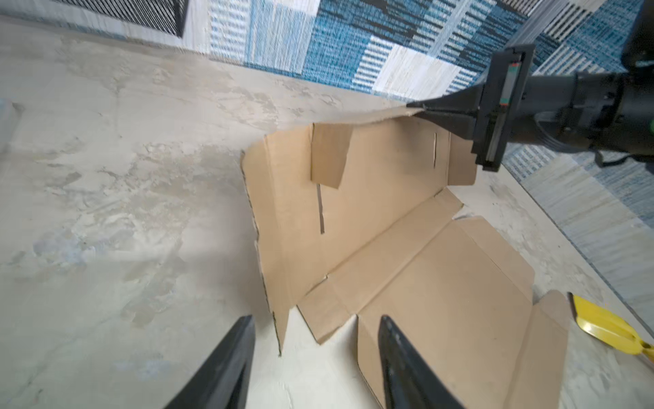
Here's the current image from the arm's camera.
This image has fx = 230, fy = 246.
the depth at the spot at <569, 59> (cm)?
54.5 centimeters.
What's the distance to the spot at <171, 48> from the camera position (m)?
0.423 meters.
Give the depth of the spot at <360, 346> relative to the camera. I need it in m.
0.233 meters.
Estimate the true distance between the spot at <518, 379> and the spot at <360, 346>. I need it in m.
0.212 meters.
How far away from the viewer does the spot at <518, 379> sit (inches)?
10.8 inches.
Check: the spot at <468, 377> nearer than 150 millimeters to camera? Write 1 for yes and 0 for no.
0
